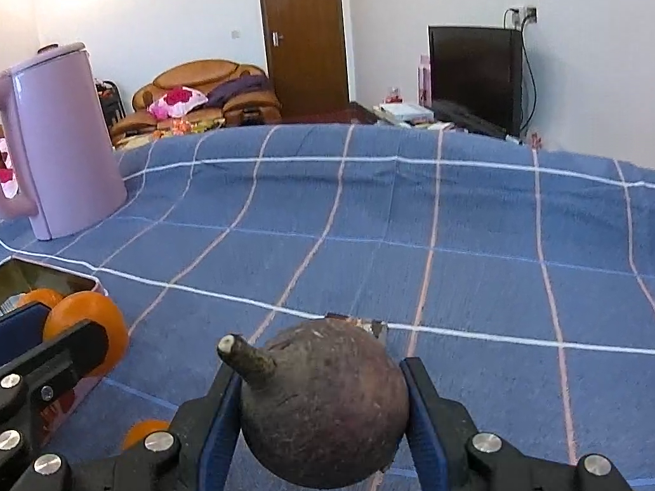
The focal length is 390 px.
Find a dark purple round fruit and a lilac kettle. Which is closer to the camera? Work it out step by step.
Dark purple round fruit: at (323, 394), depth ~ 8.5 cm
Lilac kettle: at (52, 116), depth ~ 32.3 cm
Depths: 8.5 < 32.3
Closer: dark purple round fruit
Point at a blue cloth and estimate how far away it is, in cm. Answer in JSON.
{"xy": [560, 290], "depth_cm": 23.2}
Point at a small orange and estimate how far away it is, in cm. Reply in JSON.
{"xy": [77, 308], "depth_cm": 13.2}
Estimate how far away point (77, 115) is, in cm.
34.7
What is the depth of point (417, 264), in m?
0.273
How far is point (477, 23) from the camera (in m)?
1.552
